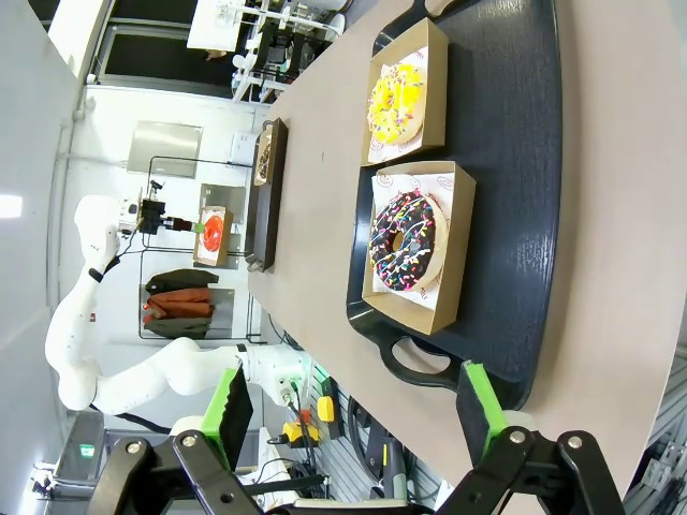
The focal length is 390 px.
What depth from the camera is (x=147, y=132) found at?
377.5 centimetres

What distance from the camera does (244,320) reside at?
4446 millimetres

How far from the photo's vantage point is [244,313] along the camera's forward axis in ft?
14.559

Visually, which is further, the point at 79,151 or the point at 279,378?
the point at 79,151

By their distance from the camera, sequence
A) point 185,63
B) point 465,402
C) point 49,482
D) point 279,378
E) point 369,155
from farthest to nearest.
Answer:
point 185,63, point 49,482, point 279,378, point 369,155, point 465,402

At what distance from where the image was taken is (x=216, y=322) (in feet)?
14.183

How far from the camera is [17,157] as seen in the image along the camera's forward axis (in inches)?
87.91

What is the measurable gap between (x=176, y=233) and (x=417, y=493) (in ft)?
13.310

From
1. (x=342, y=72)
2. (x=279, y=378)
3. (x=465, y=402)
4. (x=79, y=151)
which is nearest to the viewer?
(x=465, y=402)

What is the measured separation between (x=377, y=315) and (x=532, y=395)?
0.751 ft

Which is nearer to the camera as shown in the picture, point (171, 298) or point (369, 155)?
point (369, 155)

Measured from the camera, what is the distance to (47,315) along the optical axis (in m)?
3.230

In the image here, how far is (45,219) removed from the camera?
307.1cm

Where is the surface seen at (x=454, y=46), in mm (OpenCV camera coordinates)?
(113, -227, 345)

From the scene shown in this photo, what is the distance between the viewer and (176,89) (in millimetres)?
3839

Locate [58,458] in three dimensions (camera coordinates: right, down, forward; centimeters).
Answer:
(-321.6, 215.4, 313.0)

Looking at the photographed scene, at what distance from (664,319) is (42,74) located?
388.0 cm

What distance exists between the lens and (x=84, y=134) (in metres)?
3.472

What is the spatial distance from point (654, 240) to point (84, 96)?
489.0 centimetres

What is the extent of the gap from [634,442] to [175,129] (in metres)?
4.573

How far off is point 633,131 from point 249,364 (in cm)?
103.4

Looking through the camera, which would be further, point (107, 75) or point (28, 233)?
point (107, 75)

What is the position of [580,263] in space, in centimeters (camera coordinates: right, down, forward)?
(15.9, -0.3, 23.0)
